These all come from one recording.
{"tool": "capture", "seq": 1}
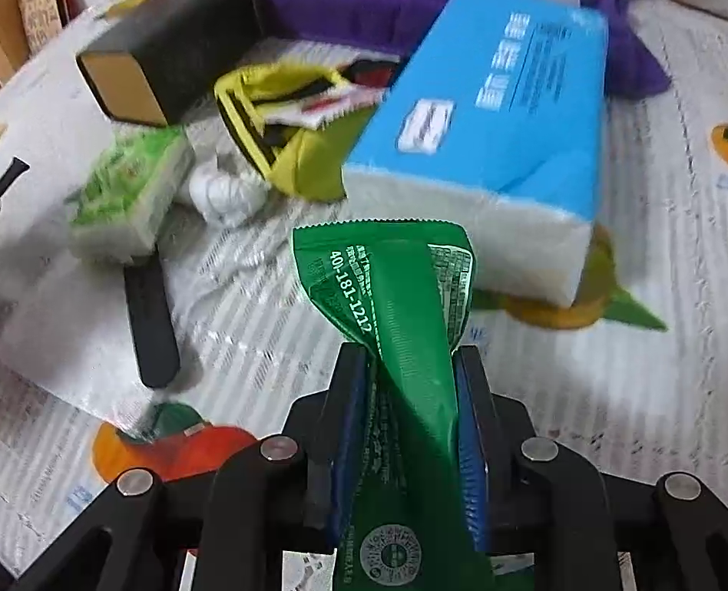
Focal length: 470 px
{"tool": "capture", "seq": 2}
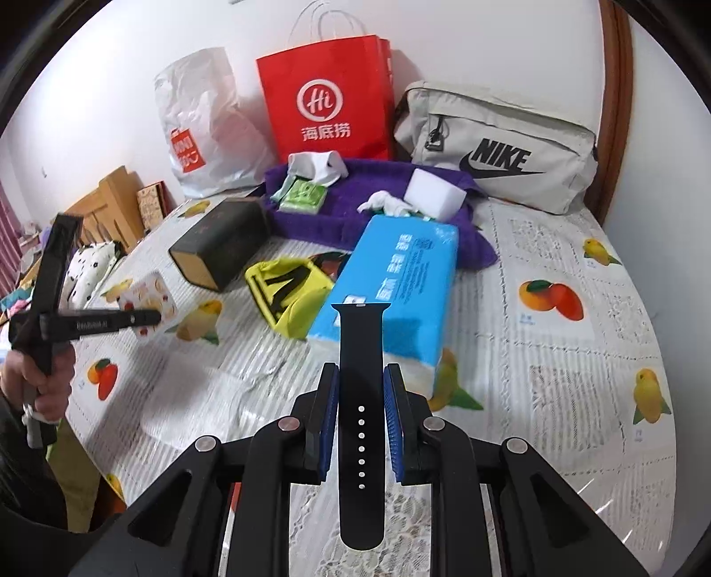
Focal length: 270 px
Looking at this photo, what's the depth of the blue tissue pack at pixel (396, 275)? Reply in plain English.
The blue tissue pack at pixel (396, 275) sits about 0.203 metres away.

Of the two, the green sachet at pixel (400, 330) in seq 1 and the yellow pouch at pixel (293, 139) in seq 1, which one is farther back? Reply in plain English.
The yellow pouch.

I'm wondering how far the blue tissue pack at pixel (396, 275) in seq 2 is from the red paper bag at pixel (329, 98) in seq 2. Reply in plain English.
It's about 0.392 metres.

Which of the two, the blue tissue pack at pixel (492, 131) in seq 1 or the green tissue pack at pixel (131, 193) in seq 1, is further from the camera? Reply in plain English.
The green tissue pack is deeper.

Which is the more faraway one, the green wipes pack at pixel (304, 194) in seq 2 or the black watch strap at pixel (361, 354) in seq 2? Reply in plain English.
The green wipes pack, I'd say.

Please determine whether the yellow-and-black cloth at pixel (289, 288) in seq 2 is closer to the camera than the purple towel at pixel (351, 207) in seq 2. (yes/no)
yes

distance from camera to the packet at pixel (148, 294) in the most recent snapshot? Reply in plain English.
0.230 metres from the camera.

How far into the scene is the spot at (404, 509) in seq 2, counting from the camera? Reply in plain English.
Approximately 0.140 metres.

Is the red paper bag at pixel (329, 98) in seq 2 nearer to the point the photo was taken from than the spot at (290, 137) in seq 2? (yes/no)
yes

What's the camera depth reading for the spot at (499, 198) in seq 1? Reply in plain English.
0.142 metres from the camera.

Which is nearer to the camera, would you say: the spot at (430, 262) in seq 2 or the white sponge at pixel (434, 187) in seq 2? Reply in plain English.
Pretty sure it's the spot at (430, 262) in seq 2.

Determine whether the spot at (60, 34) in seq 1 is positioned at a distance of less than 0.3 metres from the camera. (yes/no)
no

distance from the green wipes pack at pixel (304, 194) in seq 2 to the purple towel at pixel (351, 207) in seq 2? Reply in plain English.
Somewhere around 0.073 metres.

